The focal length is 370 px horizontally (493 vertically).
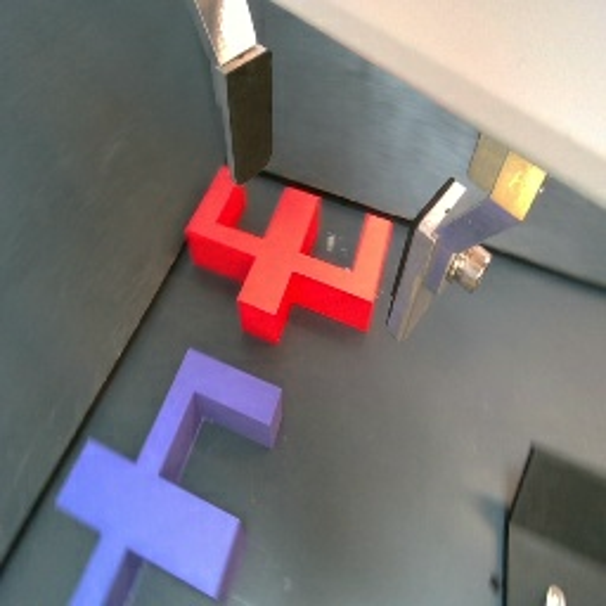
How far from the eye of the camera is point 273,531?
0.226 metres

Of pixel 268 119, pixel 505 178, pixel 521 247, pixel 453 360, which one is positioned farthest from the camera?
pixel 521 247

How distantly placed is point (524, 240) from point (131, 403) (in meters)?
0.332

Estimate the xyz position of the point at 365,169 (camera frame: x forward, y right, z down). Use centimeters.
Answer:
(34.4, 6.5, -9.5)

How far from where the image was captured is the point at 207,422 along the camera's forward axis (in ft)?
0.843

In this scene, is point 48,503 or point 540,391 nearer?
point 48,503

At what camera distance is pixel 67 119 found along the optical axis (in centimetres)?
26.3

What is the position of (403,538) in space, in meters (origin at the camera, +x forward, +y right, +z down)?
(0.224, 0.066, 0.106)

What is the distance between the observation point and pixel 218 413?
0.799 feet

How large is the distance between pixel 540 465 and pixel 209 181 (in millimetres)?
308

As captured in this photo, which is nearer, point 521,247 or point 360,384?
point 360,384

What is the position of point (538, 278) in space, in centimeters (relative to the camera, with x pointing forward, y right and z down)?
(31.7, 20.9, -1.8)

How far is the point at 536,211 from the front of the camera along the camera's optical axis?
12.25 inches

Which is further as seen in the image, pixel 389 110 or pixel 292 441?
pixel 389 110

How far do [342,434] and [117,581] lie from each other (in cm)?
14.6

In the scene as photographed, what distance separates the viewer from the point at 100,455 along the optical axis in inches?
8.51

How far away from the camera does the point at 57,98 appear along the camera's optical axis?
0.260 meters

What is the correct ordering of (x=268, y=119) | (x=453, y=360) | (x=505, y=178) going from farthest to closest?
(x=453, y=360)
(x=268, y=119)
(x=505, y=178)

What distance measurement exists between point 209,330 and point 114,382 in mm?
74

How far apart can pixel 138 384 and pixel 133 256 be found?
7.5cm

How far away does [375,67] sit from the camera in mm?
329

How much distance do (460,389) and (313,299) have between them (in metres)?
0.119

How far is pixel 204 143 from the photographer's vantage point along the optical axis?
355mm
